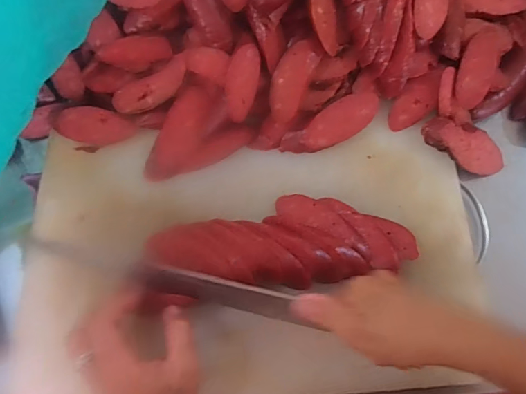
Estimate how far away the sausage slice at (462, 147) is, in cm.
45.1
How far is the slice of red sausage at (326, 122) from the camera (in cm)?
45.3
